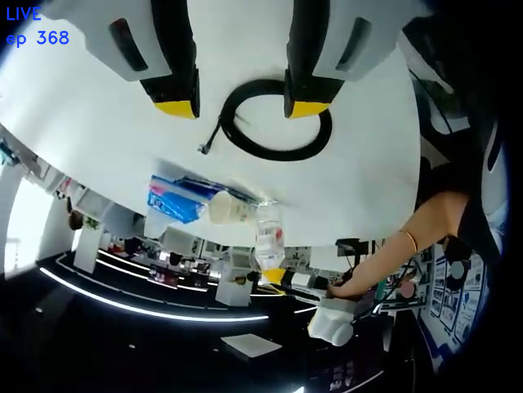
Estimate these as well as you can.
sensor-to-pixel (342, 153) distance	0.21m.
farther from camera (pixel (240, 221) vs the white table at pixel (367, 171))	Pixel (240, 221).
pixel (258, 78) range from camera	0.14m.
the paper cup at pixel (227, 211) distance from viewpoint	0.35m.
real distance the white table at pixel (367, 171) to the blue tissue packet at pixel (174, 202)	0.35m.
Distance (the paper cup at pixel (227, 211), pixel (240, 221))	0.04m.
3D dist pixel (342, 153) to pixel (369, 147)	0.04m.
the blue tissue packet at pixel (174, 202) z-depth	0.32m.
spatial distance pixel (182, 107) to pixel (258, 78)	0.10m.
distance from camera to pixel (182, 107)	0.09m.
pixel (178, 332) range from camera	2.68m.
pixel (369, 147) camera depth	0.19m.
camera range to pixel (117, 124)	0.23m.
